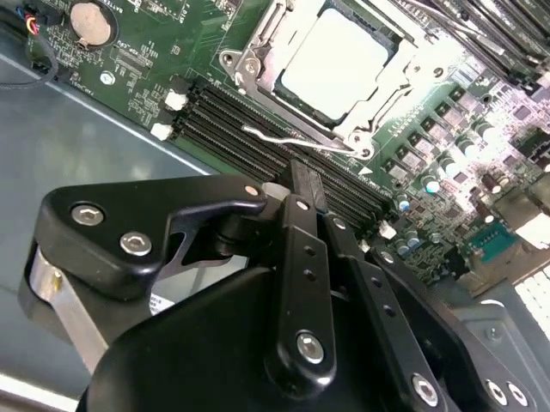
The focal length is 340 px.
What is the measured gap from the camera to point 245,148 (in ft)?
0.670

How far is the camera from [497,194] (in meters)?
0.212

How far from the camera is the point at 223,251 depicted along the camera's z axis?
0.108 metres

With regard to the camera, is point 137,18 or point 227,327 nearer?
point 227,327

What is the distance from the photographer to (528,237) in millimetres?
193

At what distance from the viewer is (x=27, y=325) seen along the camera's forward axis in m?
0.095

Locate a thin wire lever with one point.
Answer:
[296, 140]

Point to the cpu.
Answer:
[343,63]

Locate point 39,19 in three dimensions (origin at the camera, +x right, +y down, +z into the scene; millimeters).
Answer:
(-112, -89, 161)

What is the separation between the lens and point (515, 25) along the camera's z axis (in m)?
0.158

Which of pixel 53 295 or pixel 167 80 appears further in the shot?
pixel 167 80

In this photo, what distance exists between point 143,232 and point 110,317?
19mm

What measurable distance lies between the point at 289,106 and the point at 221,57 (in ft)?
0.143

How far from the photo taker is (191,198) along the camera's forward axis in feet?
0.307

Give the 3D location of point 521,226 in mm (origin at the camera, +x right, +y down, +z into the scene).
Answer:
(140, 12, 191)

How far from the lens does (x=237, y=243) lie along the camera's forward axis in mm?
109

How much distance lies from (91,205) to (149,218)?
0.012 meters

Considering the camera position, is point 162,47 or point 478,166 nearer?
point 162,47

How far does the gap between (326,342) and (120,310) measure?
0.042m
